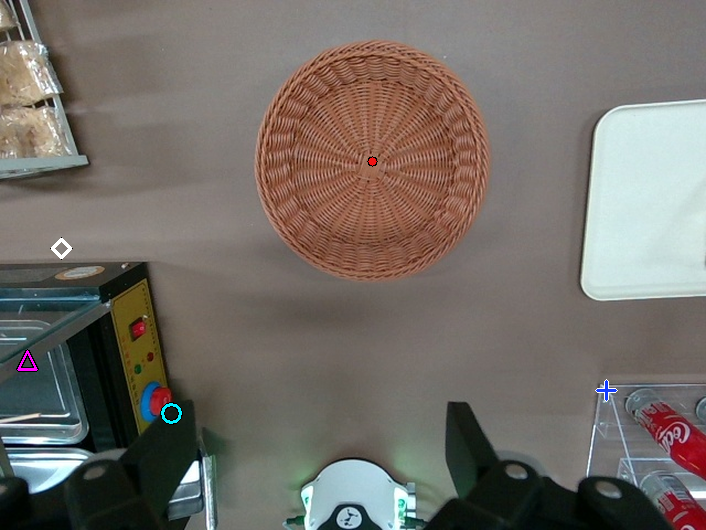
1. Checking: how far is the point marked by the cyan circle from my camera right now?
The point marked by the cyan circle sits about 13.5 cm away.
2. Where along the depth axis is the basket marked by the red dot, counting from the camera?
I'd estimate 57.3 cm.
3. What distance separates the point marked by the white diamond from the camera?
The point marked by the white diamond sits about 65.3 cm away.
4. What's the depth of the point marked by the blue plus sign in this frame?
67.0 cm, roughly.
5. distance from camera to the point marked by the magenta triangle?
41.0 cm from the camera.
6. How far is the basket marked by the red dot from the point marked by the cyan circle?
Roughly 48.5 cm.
